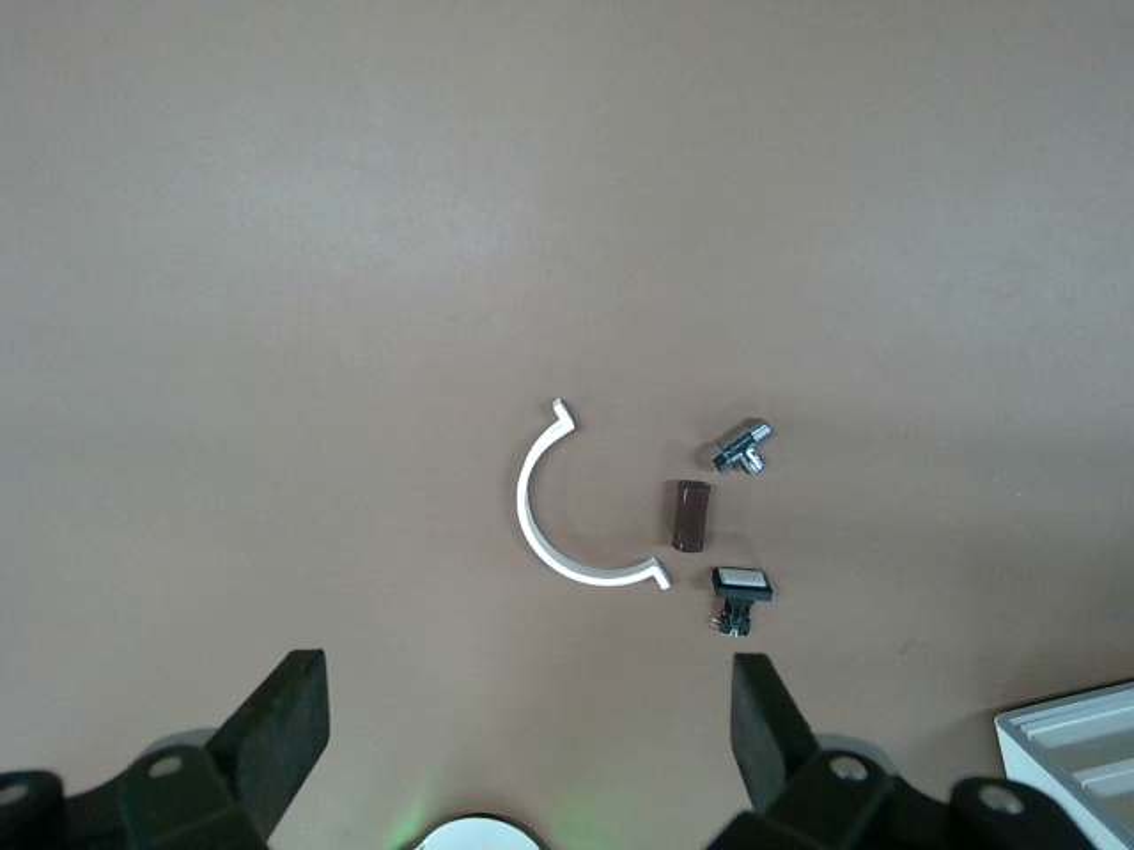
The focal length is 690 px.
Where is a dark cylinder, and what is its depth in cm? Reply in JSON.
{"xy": [691, 512], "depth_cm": 61.6}
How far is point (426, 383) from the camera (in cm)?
62.6
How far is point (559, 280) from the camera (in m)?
0.60
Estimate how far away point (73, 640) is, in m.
0.69
